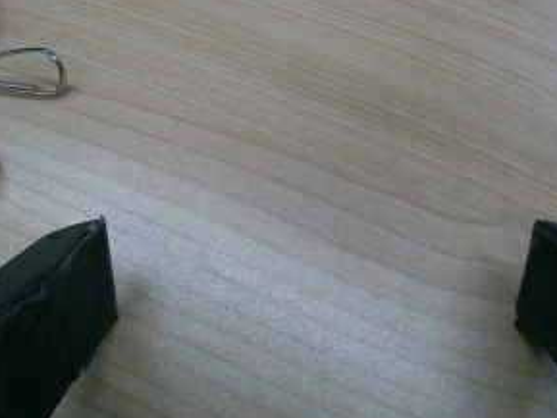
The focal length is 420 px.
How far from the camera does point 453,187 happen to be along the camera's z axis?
0.112m

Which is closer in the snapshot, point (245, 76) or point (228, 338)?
point (228, 338)

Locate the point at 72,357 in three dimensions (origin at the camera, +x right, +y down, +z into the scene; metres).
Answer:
(-0.035, 0.025, 0.071)

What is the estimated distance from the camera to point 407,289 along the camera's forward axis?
0.100 m

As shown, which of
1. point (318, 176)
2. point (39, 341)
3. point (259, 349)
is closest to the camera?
point (39, 341)

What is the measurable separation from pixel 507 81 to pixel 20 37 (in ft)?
0.514

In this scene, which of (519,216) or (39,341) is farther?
(519,216)

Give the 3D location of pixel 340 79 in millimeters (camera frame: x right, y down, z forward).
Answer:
(19, -40, 129)

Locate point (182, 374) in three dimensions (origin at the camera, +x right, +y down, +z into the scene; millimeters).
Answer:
(-21, 36, 91)

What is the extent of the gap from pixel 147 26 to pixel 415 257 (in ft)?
0.367

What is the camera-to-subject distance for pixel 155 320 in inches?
3.76

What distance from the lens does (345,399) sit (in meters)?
0.089

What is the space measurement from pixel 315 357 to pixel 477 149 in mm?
73

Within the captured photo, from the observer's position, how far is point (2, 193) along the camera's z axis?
0.360 ft

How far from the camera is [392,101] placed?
125 mm

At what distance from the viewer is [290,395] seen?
8.9 cm

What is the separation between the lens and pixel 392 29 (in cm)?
13.9

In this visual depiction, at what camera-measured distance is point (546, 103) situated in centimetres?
12.6

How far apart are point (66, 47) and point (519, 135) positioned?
14.2 cm

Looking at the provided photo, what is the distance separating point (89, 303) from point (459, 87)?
0.117m

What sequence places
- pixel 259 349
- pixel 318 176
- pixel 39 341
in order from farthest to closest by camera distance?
pixel 318 176 → pixel 259 349 → pixel 39 341

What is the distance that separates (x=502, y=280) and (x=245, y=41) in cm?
10.3

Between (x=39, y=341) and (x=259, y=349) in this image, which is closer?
(x=39, y=341)
